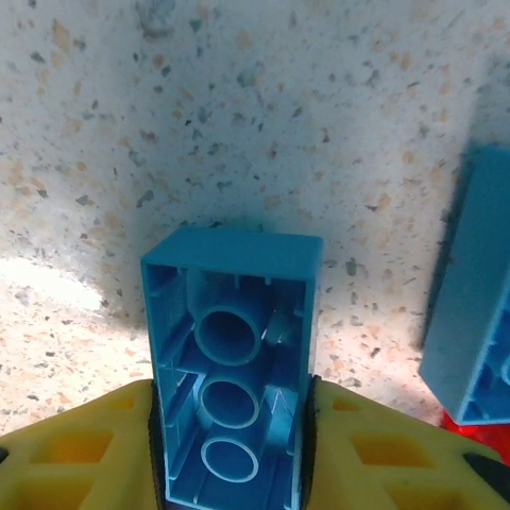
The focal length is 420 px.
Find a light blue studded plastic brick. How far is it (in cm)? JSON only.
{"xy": [231, 294], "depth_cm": 8.1}
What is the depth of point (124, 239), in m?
0.10
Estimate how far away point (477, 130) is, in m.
0.10
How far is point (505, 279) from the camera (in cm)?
8.4
